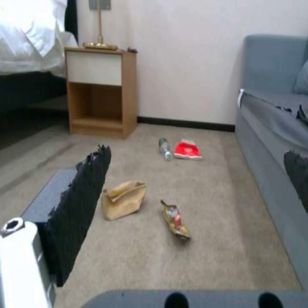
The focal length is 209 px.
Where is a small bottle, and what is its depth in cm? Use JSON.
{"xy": [164, 149], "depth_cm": 123.0}
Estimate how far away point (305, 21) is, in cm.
152.4
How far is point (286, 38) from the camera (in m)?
1.42
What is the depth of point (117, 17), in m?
1.66
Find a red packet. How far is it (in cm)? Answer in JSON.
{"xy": [187, 149], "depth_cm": 124.7}
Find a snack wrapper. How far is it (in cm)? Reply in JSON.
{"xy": [174, 218], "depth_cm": 74.9}
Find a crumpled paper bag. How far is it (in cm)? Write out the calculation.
Location: (124, 199)
Endpoints: (101, 206), (146, 192)
Apparent size = sqrt((146 - 101)^2 + (206 - 192)^2) = 47 px
Physical size ≈ 16.7 cm
Depth = focal length * physical size / apparent size = 209 * 16.7 / 47 = 74.3 cm
